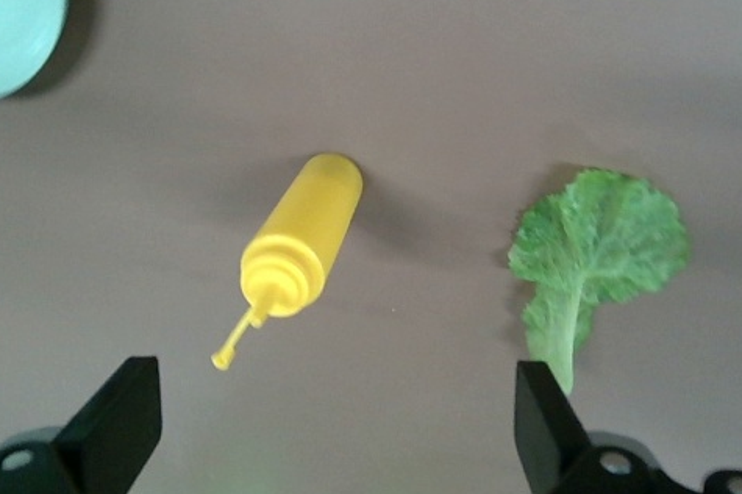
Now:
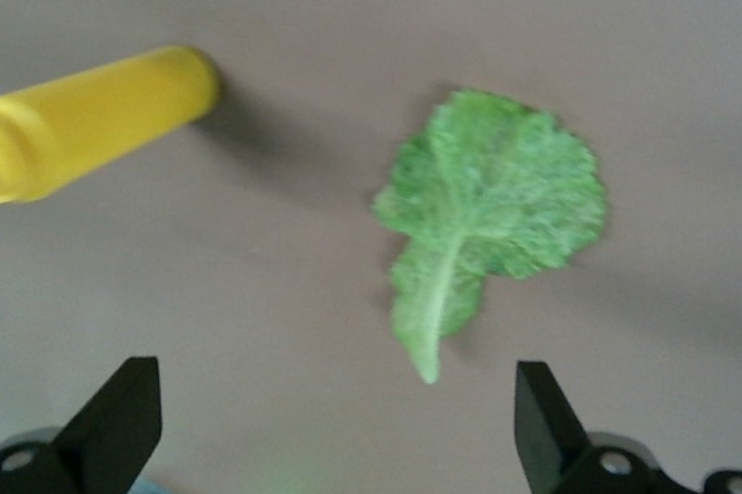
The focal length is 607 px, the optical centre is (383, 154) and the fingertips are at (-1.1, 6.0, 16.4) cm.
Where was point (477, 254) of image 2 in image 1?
[591, 288]
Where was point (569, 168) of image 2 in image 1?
[660, 216]
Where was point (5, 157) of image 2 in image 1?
[291, 277]
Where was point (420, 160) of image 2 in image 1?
[541, 222]
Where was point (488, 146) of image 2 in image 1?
[596, 207]
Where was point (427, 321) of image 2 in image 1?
[562, 346]
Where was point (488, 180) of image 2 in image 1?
[600, 233]
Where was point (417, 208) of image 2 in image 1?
[541, 260]
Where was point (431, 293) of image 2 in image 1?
[564, 324]
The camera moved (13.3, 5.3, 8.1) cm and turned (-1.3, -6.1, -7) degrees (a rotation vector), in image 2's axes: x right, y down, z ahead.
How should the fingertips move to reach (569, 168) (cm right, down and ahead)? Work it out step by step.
In image 1: (660, 216)
Lens distortion: small
With the camera's turn undone = (660, 216) rotated by (1.3, 6.1, 7) degrees = (732, 244)
Disparity in x = 732 − 569 = 163 px
Pixels from centre = 732 − 383 = 349 px
Depth = (focal length × move right − pixels from centre × move ahead) ÷ disparity = (607 × 13.3 − 349 × 8.1) ÷ 163 = (8073.1 − 2826.9) ÷ 163 = 5246.2 ÷ 163 = 32.2 cm
Right of the camera = (x − centre x) × depth ÷ focal length = (569 − 383) × 32.2 ÷ 607 = 9.9 cm
Down from the camera = (y − centre y) × depth ÷ focal length = (168 − 154) × 32.2 ÷ 607 = 0.7 cm
From the fingertips = (right, down, depth) − fingertips = (9.9, 0.7, 32.2) − (-1.1, 6.0, 16.4) = (11.0, -5.3, 15.8) cm
Would closing now pinch that exact spot? no
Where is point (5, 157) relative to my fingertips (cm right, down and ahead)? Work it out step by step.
In image 1: (291, 277)
Lens distortion: small
With the camera's turn undone = (291, 277) rotated by (1.3, 6.1, 7) degrees = (343, 253)
Disparity in x = 343 − 5 = 338 px
Pixels from centre = 343 − 383 = -40 px
Depth = (focal length × move right − pixels from centre × move ahead) ÷ disparity = (607 × 13.3 − (-40) × 8.1) ÷ 338 = (8073.1 − (-324)) ÷ 338 = 8397.1 ÷ 338 = 24.8 cm
Right of the camera ≈ -15.6 cm
Down from the camera ≈ 0.1 cm
From the fingertips = (right, down, depth) − fingertips = (-15.6, 0.1, 24.8) − (-1.1, 6.0, 16.4) = (-14.5, -5.9, 8.4) cm
Would closing now pinch that exact spot? no
